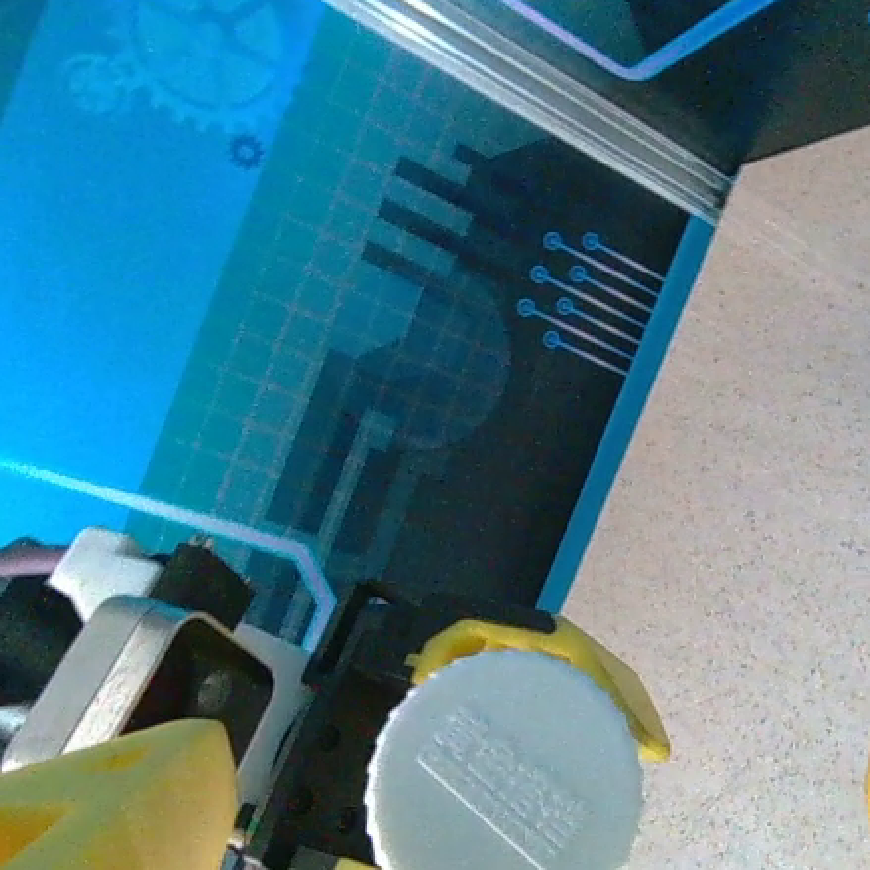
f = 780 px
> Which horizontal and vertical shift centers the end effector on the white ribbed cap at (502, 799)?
Left by 0.7 cm / down by 2.5 cm
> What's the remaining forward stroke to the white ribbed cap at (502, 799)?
1.5 cm
